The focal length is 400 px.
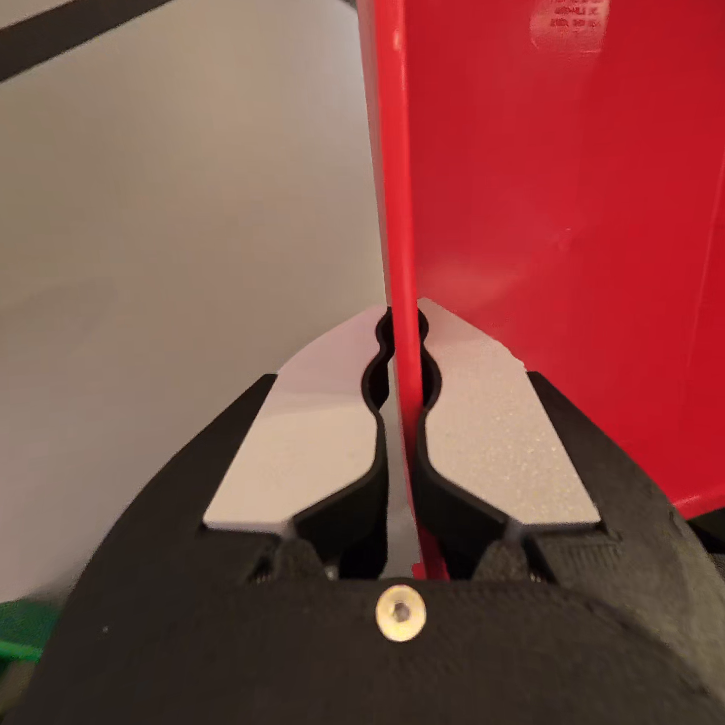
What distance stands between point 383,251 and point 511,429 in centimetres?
6.3

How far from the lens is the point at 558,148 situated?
0.520 ft

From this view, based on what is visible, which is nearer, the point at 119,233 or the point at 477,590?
the point at 477,590

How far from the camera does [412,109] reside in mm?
145

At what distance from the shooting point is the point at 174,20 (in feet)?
1.44

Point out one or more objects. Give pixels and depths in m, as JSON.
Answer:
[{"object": "black tape strip", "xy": [58, 23], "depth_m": 0.402}, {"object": "grey tabletop", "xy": [135, 223], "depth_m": 0.359}, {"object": "glossy red storage bin", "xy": [596, 171], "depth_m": 0.163}]

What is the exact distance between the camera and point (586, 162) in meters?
0.16

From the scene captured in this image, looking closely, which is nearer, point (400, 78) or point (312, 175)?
point (400, 78)

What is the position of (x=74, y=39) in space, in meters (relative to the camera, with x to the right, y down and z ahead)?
(-0.278, -0.318, 0.401)

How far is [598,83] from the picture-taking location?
0.15 m

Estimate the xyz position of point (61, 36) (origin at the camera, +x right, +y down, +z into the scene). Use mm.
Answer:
(-288, -318, 399)

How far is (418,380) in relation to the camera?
0.10 meters

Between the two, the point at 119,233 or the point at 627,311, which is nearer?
the point at 627,311

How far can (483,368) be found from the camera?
9.3cm

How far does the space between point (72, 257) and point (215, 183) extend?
0.14 m

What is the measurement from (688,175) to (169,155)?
41.6 cm

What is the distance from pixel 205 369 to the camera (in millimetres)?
336

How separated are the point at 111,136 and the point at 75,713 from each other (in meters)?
0.46
